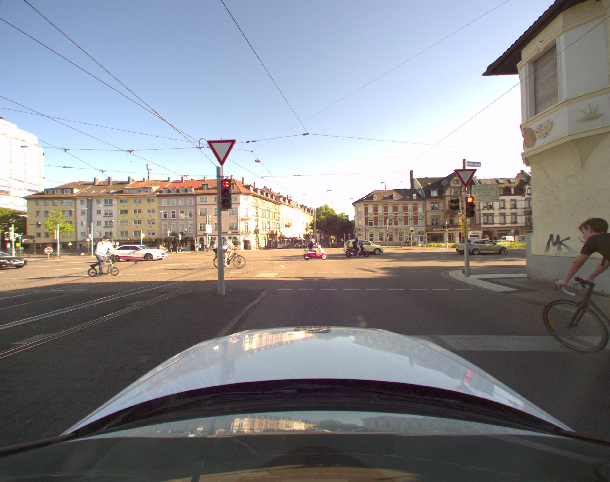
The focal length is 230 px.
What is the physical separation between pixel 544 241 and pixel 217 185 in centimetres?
1011

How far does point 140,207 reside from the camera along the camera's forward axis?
58.5 meters

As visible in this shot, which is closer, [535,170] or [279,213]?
[535,170]

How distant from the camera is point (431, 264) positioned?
44.3 feet

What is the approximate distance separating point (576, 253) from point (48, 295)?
37.2ft

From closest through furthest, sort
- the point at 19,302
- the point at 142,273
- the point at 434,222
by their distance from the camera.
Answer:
the point at 19,302, the point at 142,273, the point at 434,222

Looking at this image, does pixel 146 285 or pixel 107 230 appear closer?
pixel 146 285

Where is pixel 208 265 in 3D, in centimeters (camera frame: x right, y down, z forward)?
(-660, 164, 1489)

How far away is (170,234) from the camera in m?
57.9

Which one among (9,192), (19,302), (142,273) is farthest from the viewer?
(9,192)

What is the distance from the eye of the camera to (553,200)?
6.89 meters

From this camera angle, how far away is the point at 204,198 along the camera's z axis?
5862 cm

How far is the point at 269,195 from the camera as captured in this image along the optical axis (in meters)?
72.9

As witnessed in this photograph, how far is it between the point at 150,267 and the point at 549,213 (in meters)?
19.0

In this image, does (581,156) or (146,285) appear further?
(146,285)

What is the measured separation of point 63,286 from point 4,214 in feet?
323

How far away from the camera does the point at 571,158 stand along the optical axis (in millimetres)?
6272

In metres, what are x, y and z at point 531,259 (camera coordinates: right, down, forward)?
(7.36, 0.66, 7.54)

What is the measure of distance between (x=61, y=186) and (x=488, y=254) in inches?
3809

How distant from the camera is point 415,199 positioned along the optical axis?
5699cm

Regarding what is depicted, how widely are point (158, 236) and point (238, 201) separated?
22.3 meters

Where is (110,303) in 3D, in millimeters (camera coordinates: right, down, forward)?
(-4847, 1534, 5557)

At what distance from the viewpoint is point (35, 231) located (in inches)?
2322
